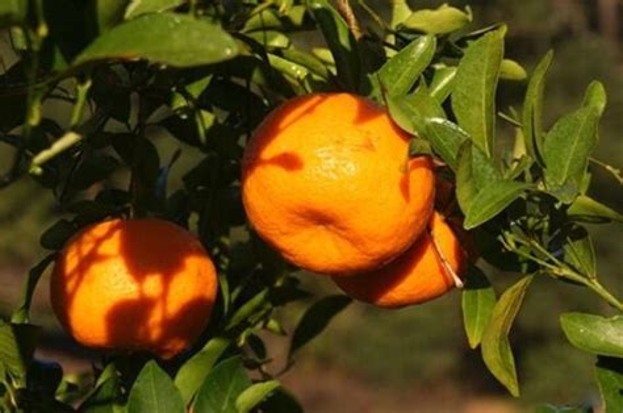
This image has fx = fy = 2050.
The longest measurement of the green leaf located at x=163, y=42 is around 4.9 cm.
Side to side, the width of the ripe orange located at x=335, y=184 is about 6.7 cm.
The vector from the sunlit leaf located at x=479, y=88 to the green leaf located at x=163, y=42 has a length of 18.8 cm.
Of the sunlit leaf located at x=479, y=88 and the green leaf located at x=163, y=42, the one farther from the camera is the sunlit leaf.
